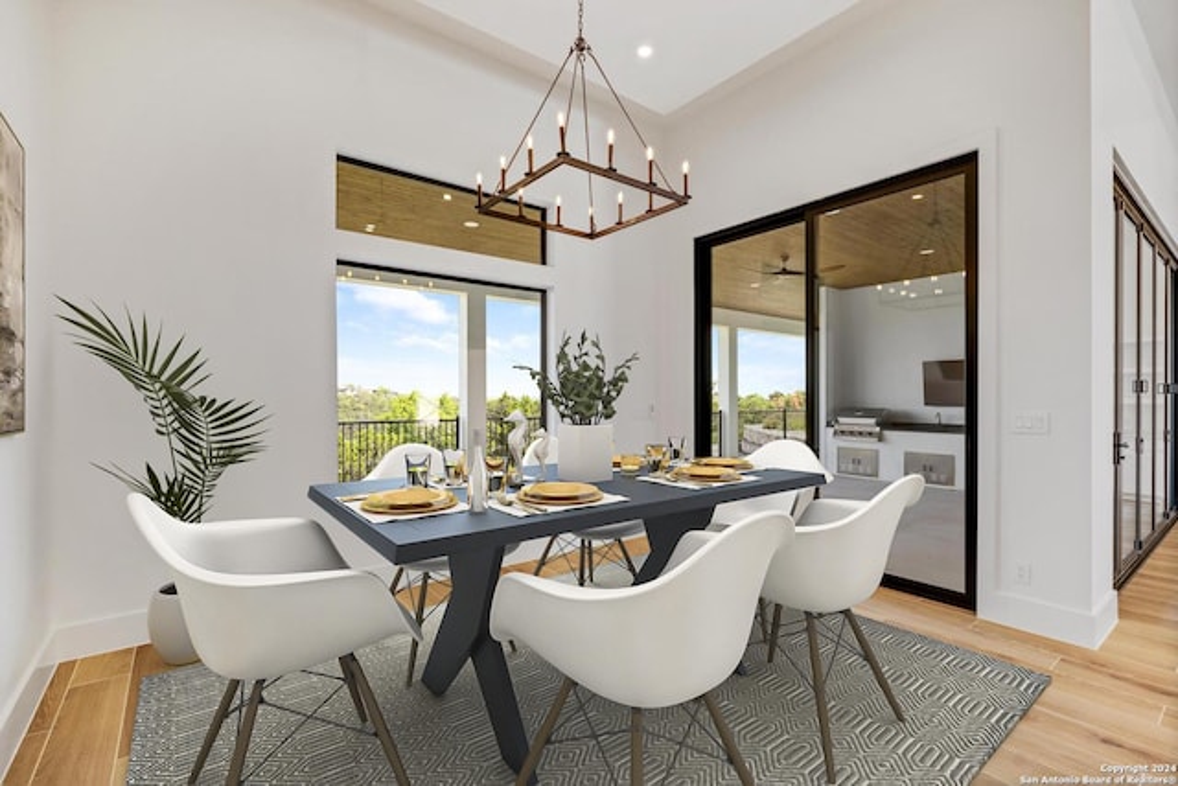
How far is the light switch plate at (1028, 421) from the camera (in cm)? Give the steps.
Edge pixels: (1010, 423), (1050, 423)
Physical size ≈ 19.2 cm
Size in pixels = 1050 - 1010 = 40 px
Focal length ≈ 560 px
Distance = focal length * physical size / size in pixels = 560 * 19.2 / 40 = 268.8 cm
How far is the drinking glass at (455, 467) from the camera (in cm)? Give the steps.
Edge pixels: (455, 449), (457, 485)
Physical size ≈ 13.9 cm
Size in pixels = sqrt((457 - 455)^2 + (485 - 449)^2) = 36 px
Distance = focal length * physical size / size in pixels = 560 * 13.9 / 36 = 216.2 cm
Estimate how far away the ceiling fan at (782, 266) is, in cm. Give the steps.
Edge pixels: (762, 274), (803, 270)
Physical size ≈ 29.5 cm
Size in pixels = sqrt((803 - 762)^2 + (274 - 270)^2) = 41 px
Distance = focal length * physical size / size in pixels = 560 * 29.5 / 41 = 402.9 cm
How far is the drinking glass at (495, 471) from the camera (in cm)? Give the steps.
Edge pixels: (495, 455), (496, 491)
Physical size ≈ 12.6 cm
Size in pixels = sqrt((496 - 495)^2 + (491 - 455)^2) = 36 px
Distance = focal length * physical size / size in pixels = 560 * 12.6 / 36 = 196.0 cm
